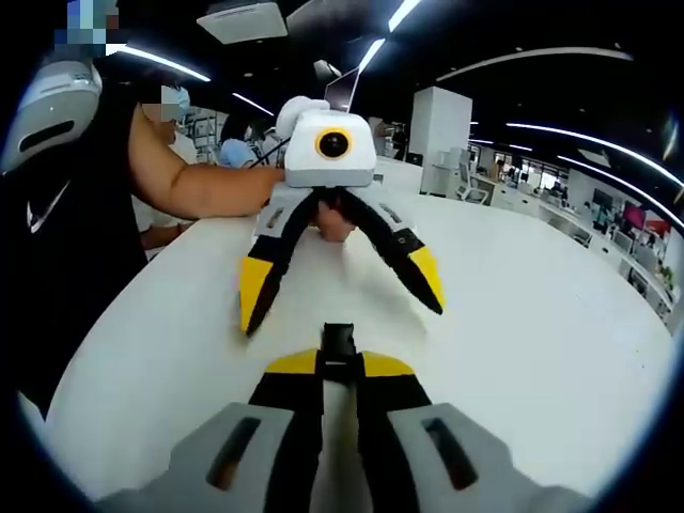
Q: Estimate the camera's range to the spot at (222, 378).
1. 10.9 cm
2. 7.2 cm
A: 1
Q: depth of the spot at (294, 125)
1. 4.3 cm
2. 18.5 cm
3. 8.9 cm
A: 2
Q: Can you tell how far the spot at (425, 222) is from the camera?
1. 72.1 cm
2. 40.9 cm
A: 2
Q: Quick one: depth of the spot at (466, 138)?
1. 388.8 cm
2. 1322.0 cm
3. 716.9 cm
4. 2437.6 cm
A: 1
Q: How far is it from the spot at (294, 125) over to the spot at (466, 138)?
1. 4181.6 cm
2. 2091.0 cm
3. 1045.6 cm
4. 522.9 cm
A: 4
